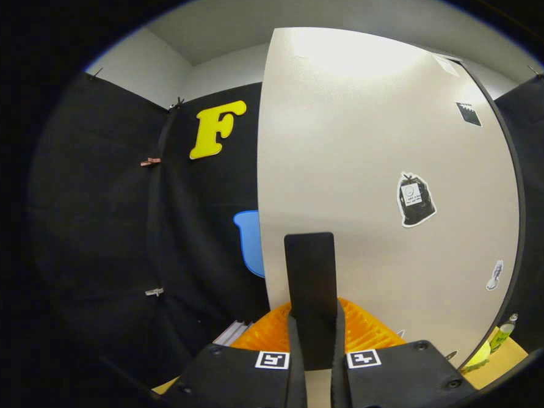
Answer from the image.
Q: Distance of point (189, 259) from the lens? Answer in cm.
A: 87.3
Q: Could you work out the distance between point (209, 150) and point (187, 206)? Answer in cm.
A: 32.6
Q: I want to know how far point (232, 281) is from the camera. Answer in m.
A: 0.804
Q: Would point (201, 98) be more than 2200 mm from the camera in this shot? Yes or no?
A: No.
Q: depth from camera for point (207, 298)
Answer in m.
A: 0.813
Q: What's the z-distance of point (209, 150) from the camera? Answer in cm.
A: 91.0
